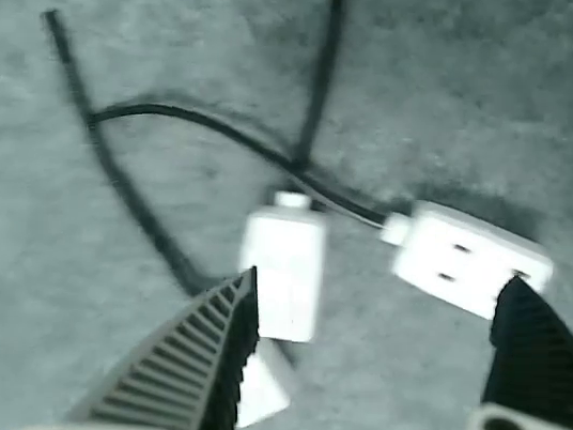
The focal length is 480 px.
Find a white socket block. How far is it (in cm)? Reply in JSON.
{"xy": [269, 382], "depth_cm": 19.5}
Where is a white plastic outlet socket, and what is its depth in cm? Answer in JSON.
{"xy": [454, 256], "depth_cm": 17.0}
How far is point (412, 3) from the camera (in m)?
0.169
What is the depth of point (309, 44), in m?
0.177
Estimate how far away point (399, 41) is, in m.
0.173
